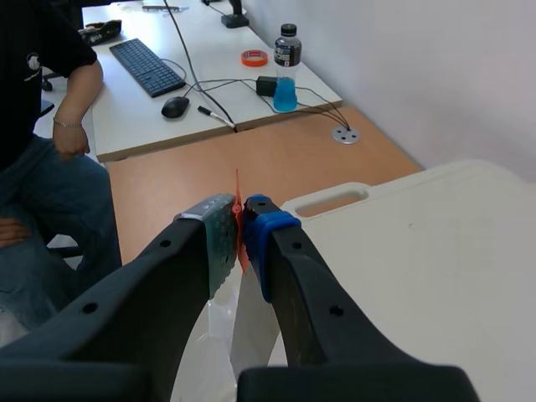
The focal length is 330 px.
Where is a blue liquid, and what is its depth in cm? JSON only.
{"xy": [286, 100], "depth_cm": 90.4}
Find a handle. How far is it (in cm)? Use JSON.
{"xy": [358, 190], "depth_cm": 43.4}
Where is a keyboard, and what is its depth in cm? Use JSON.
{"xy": [157, 79], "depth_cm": 99.5}
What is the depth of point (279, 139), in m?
0.853
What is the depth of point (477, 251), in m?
0.369
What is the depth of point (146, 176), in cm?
75.4
